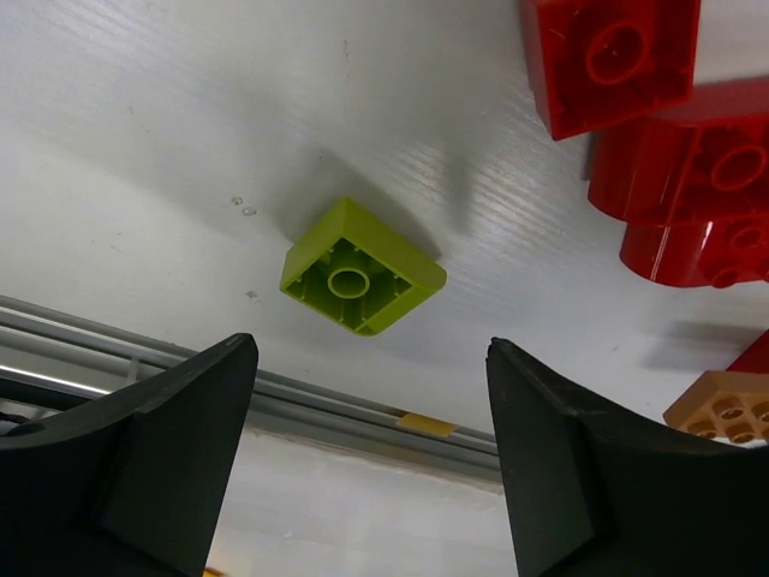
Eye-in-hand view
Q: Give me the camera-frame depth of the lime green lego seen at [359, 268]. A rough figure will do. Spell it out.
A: Fifteen centimetres
